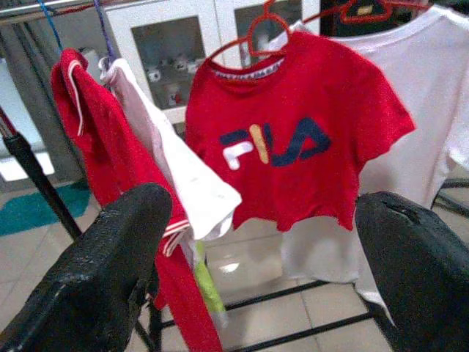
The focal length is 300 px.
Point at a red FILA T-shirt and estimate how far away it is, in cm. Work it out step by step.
Position in the image: (293, 139)
Opposite edges: (194, 76), (358, 180)
Size in the image = sqrt((358 - 194)^2 + (180 - 76)^2) = 194 px
True size: about 36.3 cm
Distance = focal length * true size / size in the image = 300 * 36.3 / 194 = 56.1 cm
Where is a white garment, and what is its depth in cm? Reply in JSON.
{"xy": [183, 176], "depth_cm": 37.3}
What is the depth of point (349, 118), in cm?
48.5
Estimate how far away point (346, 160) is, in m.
0.538
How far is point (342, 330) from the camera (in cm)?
86.9
